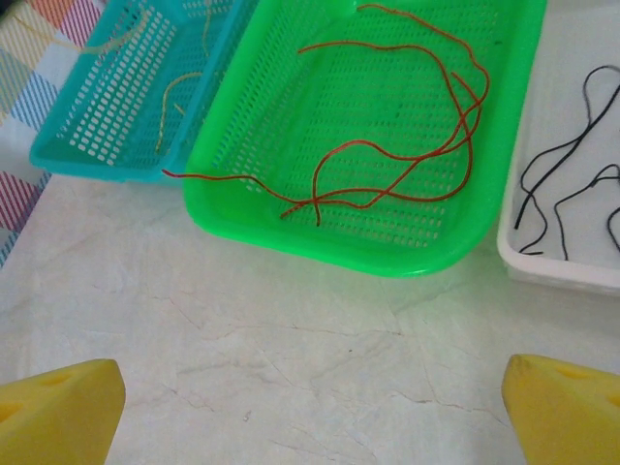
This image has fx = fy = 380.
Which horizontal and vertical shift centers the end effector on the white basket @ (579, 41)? 0.242 meters right, then 0.078 meters up.
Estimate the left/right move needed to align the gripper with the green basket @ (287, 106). 0.024 meters left.
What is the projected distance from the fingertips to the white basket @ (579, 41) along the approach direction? 0.312 meters.
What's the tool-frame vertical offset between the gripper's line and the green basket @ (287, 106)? 0.013 meters up.
